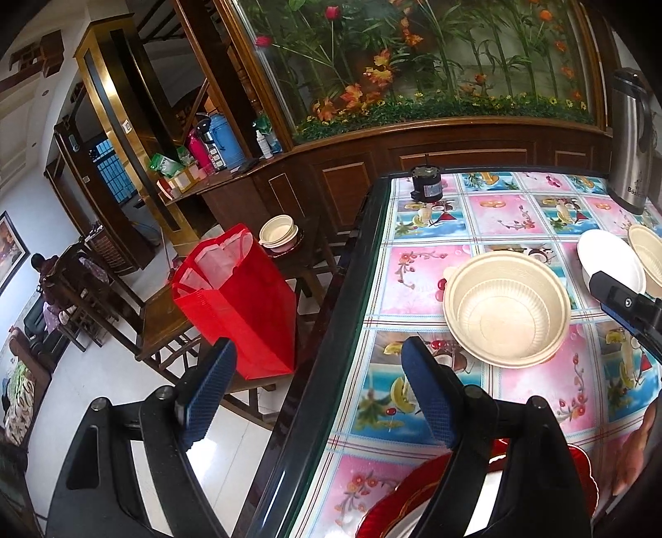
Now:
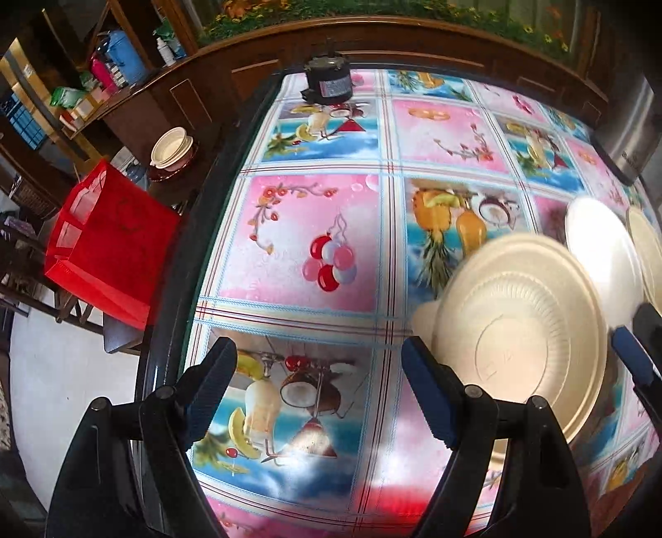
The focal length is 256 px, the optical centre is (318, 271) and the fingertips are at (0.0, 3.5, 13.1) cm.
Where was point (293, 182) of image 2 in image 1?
[419, 250]
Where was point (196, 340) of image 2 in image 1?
[365, 339]
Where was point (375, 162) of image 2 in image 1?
[465, 238]
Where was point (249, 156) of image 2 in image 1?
[384, 235]
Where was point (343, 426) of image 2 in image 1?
[469, 378]
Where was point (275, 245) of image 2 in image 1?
[416, 284]
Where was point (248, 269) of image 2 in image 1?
[399, 297]
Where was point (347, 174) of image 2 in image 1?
[451, 245]
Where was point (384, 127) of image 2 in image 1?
[466, 215]
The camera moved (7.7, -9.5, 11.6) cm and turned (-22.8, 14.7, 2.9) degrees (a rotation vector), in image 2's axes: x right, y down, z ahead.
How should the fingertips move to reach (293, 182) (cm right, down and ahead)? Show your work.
In image 1: (419, 250)
Lens distortion: too large to triangulate
Depth by eye ≈ 22.9 cm
Right of the camera ≈ -2.3 cm
Down from the camera ≈ -8.3 cm
From the fingertips = (right, down, depth) - fingertips = (-2.3, -8.3, 22.9) - (0.0, 3.5, 13.1) = (-2.3, -11.8, 9.8) cm
Is that point where the fingertips would close? no
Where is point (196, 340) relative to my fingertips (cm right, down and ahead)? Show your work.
In image 1: (365, 339)
Lens distortion: large, but it mostly cancels out here
Corrected for the turn = (365, 339) rotated by (22.8, -14.7, -2.9) degrees = (298, 234)
Disparity in y = 234 - 340 = -106 px
Pixels from centre = 234 - 271 = -37 px
Depth = (focal length · move down - pixels from centre · move ahead) / disparity = (256 · (-9.5) - (-37) · 11.6) / (-106) = (-2432 - (-429.2)) / (-106) = -2002.8 / (-106) = 18.9 cm
Right of the camera ≈ -10.1 cm
Down from the camera ≈ 5.7 cm
From the fingertips = (right, down, depth) - fingertips = (-10.1, 5.7, 18.9) - (0.0, 3.5, 13.1) = (-10.1, 2.2, 5.8) cm
Is that point where the fingertips would close? no
